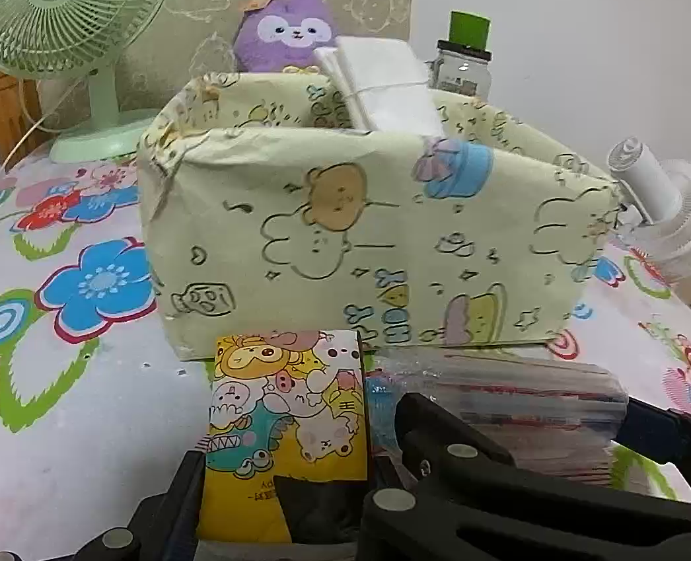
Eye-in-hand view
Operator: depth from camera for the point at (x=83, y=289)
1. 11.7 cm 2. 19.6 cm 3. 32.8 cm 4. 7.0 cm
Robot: 2
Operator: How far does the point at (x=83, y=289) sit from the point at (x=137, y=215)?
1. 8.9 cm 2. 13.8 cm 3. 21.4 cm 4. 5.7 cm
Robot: 1
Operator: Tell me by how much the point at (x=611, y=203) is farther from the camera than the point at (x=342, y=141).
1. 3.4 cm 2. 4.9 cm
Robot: 1
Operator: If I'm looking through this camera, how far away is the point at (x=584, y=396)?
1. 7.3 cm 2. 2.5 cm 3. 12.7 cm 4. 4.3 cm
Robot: 3
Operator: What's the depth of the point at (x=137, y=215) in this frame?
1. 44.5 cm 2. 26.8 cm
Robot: 2
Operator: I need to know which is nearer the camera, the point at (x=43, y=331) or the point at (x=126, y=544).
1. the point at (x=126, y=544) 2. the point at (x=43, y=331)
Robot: 1
